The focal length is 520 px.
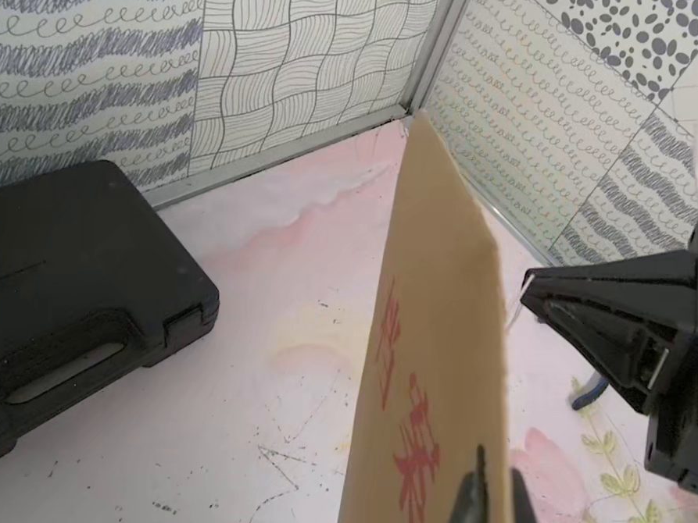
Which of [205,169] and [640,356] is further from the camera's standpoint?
[205,169]

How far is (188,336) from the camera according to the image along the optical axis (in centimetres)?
54.3

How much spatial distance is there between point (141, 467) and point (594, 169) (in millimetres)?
623

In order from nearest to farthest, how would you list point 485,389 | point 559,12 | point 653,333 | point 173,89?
point 485,389, point 653,333, point 173,89, point 559,12

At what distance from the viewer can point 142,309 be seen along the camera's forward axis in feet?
1.675

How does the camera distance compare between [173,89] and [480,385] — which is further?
[173,89]

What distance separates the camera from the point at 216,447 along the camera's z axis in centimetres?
52.5

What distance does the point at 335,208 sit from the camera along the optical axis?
0.715 metres

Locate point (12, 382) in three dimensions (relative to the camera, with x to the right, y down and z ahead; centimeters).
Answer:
(-23.7, 8.0, 48.3)

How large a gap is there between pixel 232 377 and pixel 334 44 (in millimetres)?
396

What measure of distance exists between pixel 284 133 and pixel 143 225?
0.871 ft

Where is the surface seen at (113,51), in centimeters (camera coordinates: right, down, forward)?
(-19.6, -17.4, 51.7)

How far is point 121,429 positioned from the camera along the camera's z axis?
1.704 ft

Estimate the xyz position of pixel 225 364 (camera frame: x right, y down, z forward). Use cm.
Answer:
(-10.8, 9.0, 56.9)

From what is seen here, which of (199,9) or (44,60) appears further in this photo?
(199,9)

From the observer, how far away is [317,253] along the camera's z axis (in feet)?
2.189

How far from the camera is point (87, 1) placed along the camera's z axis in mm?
470

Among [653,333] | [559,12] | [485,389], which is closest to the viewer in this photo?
[485,389]

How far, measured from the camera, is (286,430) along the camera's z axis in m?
0.544

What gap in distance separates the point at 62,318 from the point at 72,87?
18.4 centimetres

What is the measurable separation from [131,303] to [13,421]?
0.102m

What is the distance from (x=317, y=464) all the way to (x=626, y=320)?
1.253 feet

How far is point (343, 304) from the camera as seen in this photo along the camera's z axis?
2.083 feet
